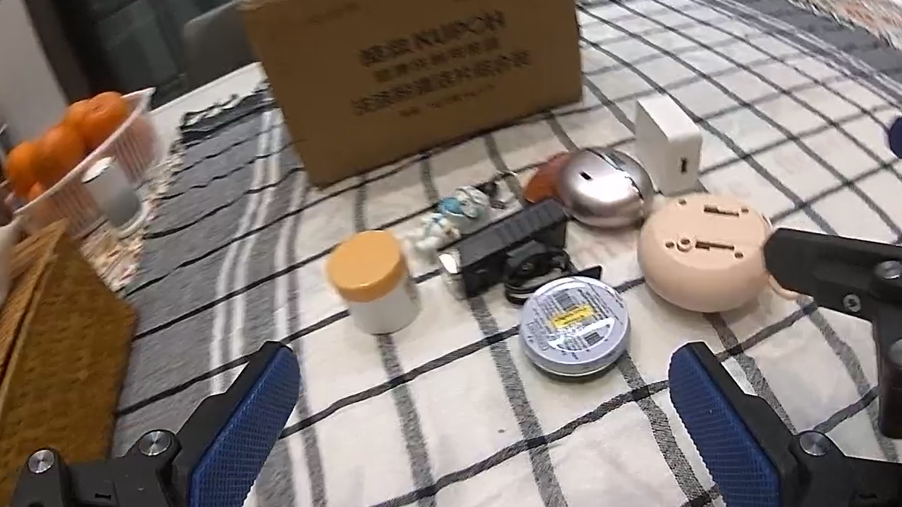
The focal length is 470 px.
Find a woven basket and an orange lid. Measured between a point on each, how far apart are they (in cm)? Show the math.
Woven basket: pixel (87, 335), depth: about 20.9 cm
Orange lid: pixel (366, 266), depth: about 21.9 cm
Gap in the image plane: about 19.8 cm
Depth gap = 21.9 - 20.9 = 1.0 cm
Total distance = sqrt(gap in the image plane^2 + depth gap^2) = sqrt(19.8^2 + 1.0^2) = 19.8 cm
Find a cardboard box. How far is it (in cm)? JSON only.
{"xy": [401, 46], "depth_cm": 29.6}
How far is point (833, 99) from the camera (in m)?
0.321
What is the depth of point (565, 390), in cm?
19.2
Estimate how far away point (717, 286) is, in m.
0.183
